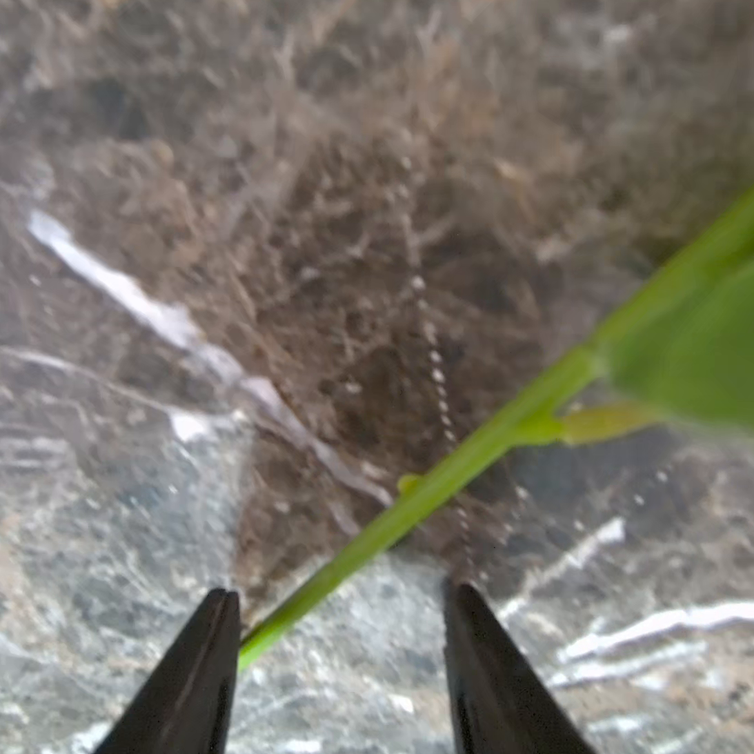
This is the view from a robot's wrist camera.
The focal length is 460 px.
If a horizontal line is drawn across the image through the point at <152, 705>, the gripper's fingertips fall above it.
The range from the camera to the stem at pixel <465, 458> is 0.087m.
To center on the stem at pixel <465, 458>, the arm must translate right.
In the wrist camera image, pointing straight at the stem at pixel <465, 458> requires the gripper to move up.
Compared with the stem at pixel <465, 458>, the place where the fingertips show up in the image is lower.
